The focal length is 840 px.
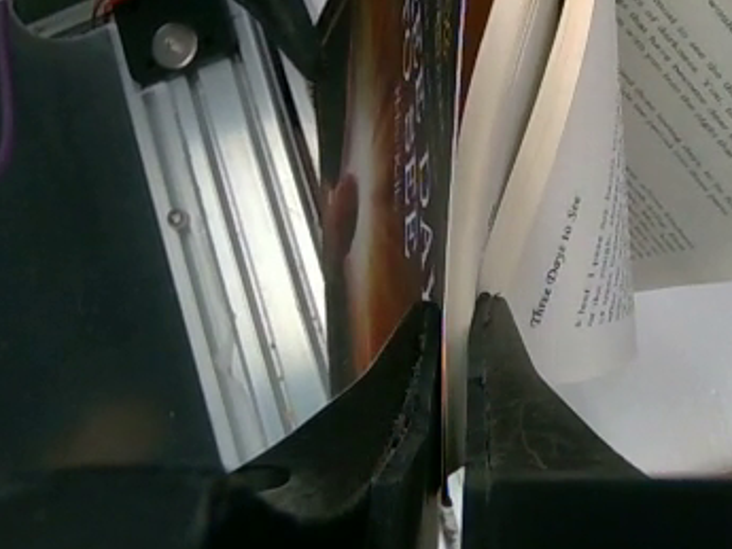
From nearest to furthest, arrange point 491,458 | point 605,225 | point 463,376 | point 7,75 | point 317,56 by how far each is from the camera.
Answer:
point 491,458, point 463,376, point 605,225, point 317,56, point 7,75

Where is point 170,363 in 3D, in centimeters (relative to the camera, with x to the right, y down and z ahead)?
(-10.9, 5.0, 50.6)

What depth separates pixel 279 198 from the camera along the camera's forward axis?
494mm

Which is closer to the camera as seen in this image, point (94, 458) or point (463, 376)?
point (463, 376)

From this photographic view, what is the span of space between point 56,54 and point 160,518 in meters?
0.561

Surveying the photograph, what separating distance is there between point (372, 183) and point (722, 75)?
9.3cm

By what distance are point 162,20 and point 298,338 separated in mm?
211

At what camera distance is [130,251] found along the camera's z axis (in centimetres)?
51.9

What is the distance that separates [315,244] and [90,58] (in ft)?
0.629

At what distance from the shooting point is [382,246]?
8.26 inches

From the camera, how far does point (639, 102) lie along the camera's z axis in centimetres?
18.5

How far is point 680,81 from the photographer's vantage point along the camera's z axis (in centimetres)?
17.4

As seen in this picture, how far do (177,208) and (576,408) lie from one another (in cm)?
25.7

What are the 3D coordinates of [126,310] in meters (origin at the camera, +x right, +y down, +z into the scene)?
(-0.137, 0.020, 0.517)

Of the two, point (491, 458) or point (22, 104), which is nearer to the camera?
point (491, 458)

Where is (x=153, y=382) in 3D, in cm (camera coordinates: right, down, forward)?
(-11.9, 6.1, 50.8)

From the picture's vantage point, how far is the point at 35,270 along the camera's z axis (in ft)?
1.758

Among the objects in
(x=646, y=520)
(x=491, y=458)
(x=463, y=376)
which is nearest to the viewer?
(x=646, y=520)

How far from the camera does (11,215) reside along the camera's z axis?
21.38 inches

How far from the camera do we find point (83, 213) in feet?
1.737

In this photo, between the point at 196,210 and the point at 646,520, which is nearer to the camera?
the point at 646,520

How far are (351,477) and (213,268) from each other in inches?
17.18

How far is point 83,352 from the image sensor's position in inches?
20.59
